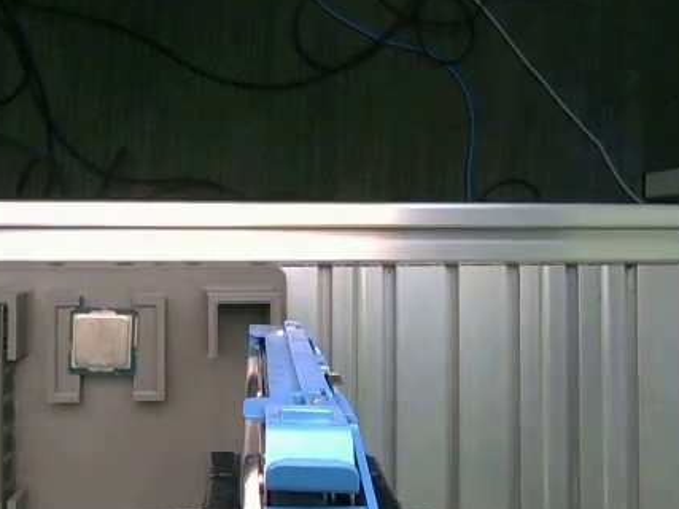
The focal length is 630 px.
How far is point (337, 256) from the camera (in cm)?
38.3
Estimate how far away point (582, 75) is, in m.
1.295
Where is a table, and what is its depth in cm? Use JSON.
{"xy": [512, 382], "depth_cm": 39.0}
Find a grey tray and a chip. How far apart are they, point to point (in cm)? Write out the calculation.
Grey tray: pixel (170, 477), depth ≈ 36.0 cm
Chip: pixel (102, 342), depth ≈ 34.9 cm
Offset in the image plane ≈ 8.8 cm
Depth offset = 36.0 - 34.9 = 1.1 cm
Straight-line distance = √(offset in the image plane² + depth offset²) = √(8.8² + 1.1²) = 8.9 cm
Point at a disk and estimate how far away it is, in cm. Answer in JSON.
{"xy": [298, 477], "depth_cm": 11.6}
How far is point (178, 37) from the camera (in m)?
1.223
